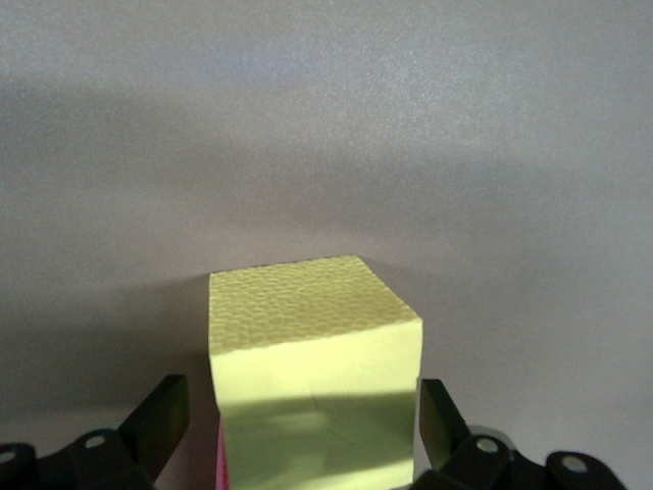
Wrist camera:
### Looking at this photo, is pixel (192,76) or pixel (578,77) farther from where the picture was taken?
pixel (578,77)

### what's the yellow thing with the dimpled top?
a block

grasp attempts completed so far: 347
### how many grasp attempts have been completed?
347 grasp attempts have been completed.

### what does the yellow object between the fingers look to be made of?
It looks like it's made of foam.

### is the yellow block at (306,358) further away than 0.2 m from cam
no

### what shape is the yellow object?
It's roughly a cube.

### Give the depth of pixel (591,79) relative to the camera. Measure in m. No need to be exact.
roughly 0.17 m

